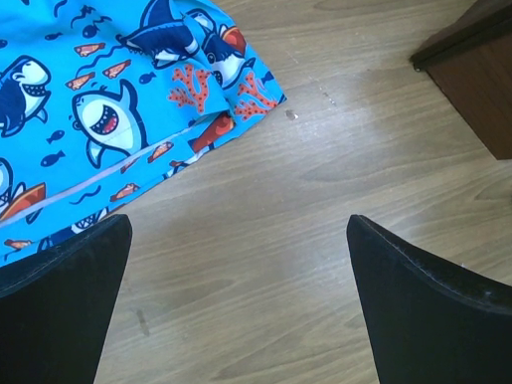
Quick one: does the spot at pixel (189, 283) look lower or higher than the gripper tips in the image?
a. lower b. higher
a

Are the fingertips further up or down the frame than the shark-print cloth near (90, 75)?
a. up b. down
b

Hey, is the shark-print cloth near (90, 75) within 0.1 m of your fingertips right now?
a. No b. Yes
a

